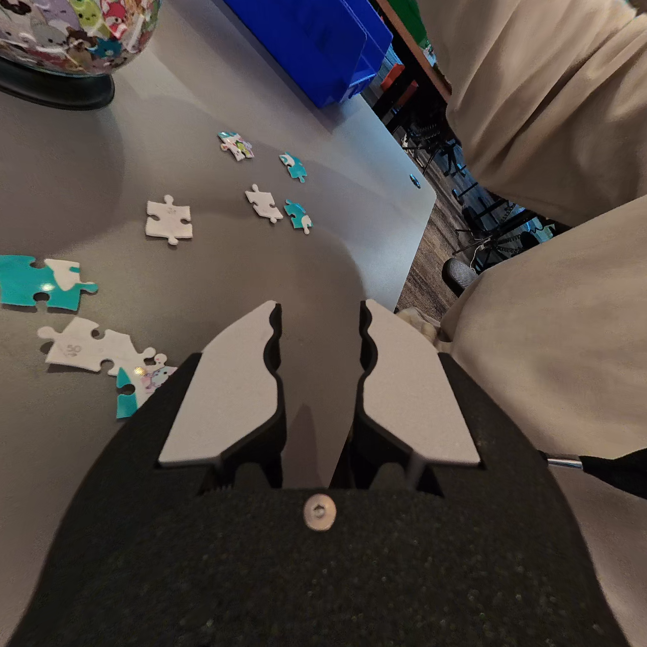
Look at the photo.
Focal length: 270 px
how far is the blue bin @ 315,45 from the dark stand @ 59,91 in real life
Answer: about 32.2cm
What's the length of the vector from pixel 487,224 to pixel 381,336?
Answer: about 455.5cm
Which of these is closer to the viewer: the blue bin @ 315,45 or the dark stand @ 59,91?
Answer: the dark stand
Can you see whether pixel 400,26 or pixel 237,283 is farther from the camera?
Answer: pixel 400,26
